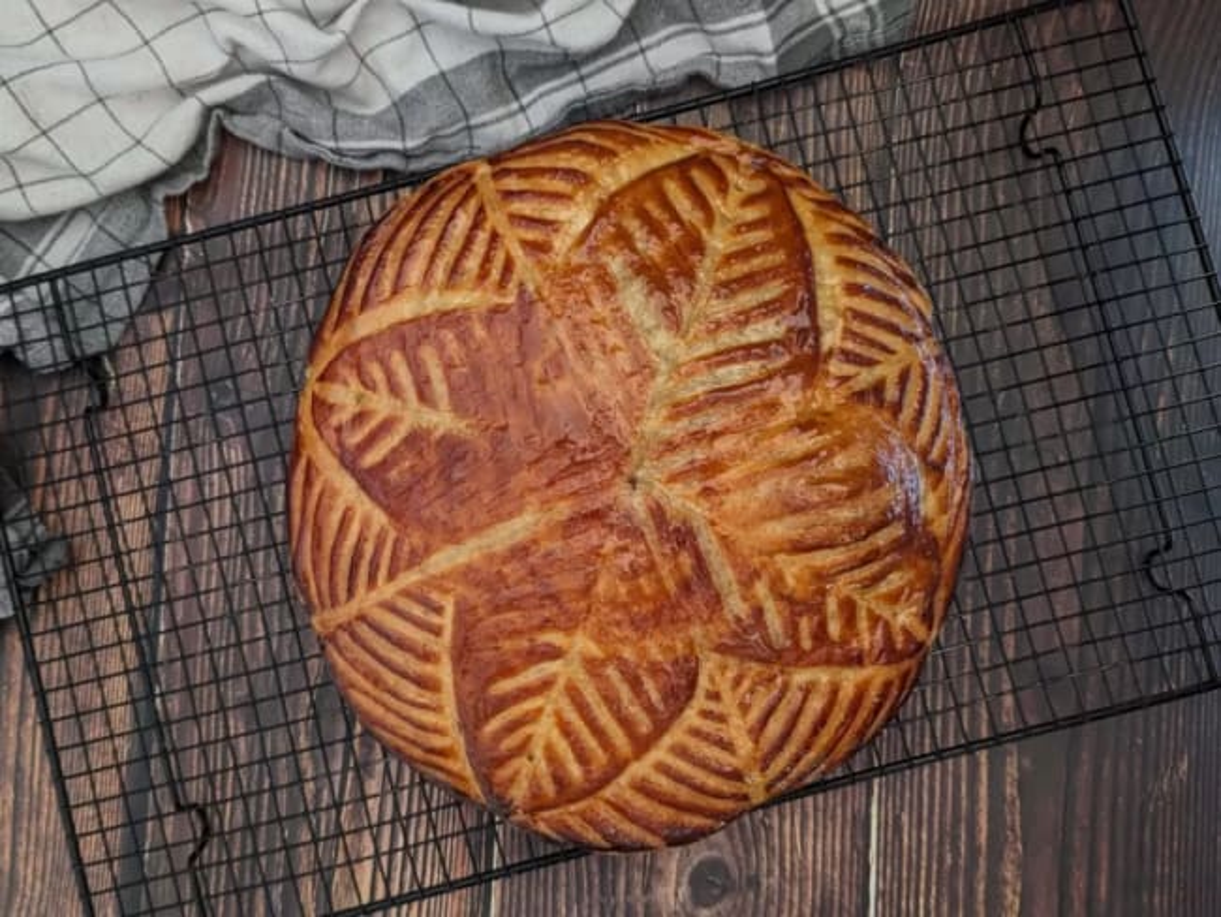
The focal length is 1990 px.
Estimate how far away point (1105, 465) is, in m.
0.885
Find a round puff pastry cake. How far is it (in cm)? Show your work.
Position in the image: (628, 483)
Opposite edges: (617, 844), (639, 128)
Span in the image = √((639 − 617)² + (844 − 128)²) = 716 px
Real span ≈ 25.0 cm
Distance from the camera = focal length × real span ÷ span in the image = 1990 × 25.0 ÷ 716 = 69.5 cm
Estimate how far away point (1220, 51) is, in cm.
90.9
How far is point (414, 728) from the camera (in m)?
0.714
